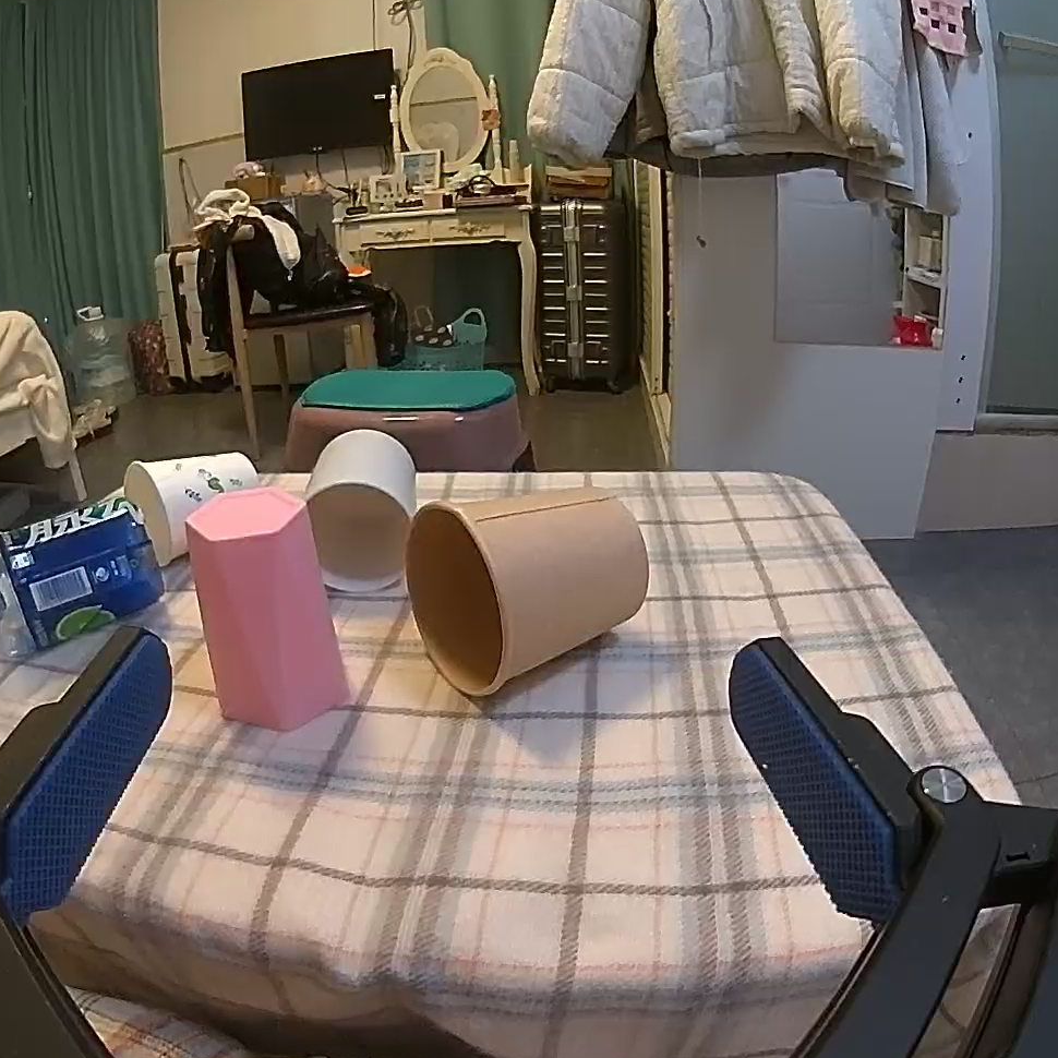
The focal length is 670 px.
Query: A list sorted from nearest to farthest from the camera puts the pink cup at (x=250, y=543) before the white cup at (x=166, y=493). Is that order correct or wrong?
Result: correct
Query: To make the pink cup at (x=250, y=543) bump the brown paper cup at (x=511, y=582) by a sideways shove, should the shove go rightward or leftward, as the camera sees it?
Result: rightward
Query: Sweeping the pink cup at (x=250, y=543) closer to the brown paper cup at (x=511, y=582): fingers go on which side of the pink cup at (x=250, y=543), left or right, in the camera view?
Result: left
Query: With only the camera's flash lighting them and equally reflective surfaces, which should I tell someone will look dimmer, the white cup at (x=166, y=493) or the brown paper cup at (x=511, y=582)?
Result: the white cup
Query: If only the left half of the picture were kept, would the white cup at (x=166, y=493) be cropped out?
Result: no
